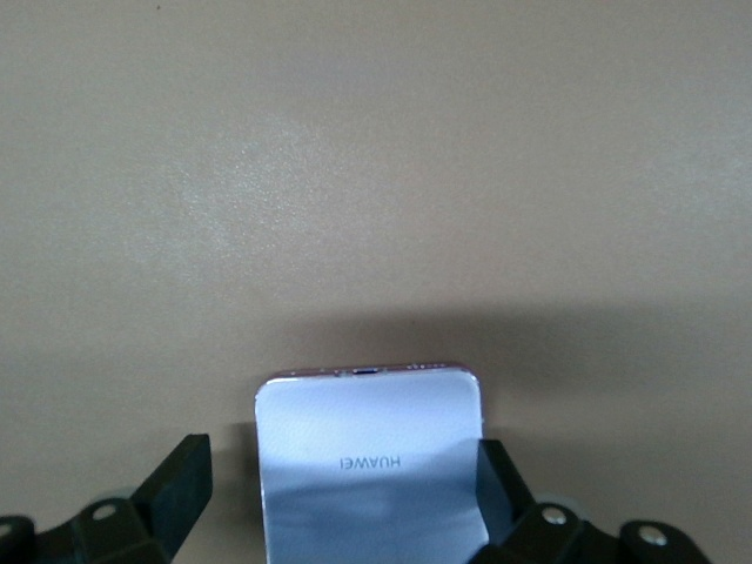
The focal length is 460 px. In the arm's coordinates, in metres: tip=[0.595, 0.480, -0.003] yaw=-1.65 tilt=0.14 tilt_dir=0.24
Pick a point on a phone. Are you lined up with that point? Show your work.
Phone: pixel (370, 458)
Where the gripper would land: (349, 449)
Error right in the image ≈ 0.009 m
Error up in the image ≈ 0.004 m
Image right, in the arm's axes = (cos(yaw), sin(yaw)) = (cos(-1.65), sin(-1.65)) = (-0.079, -0.997)
Image up, in the arm's axes = (-sin(yaw), cos(yaw)) = (0.997, -0.079)
Move = error right * image right + error up * image up = 0.009 * (-0.079, -0.997) + 0.004 * (0.997, -0.079) = (0.003, -0.009) m
New position = tip + move = (0.595, 0.480) + (0.003, -0.009) = (0.598, 0.471) m
Length of the move = sqrt(0.003^2 + (-0.009)^2) = 0.009 m
Lined up (within 0.02 m)? 0.009 < 0.02, so yes
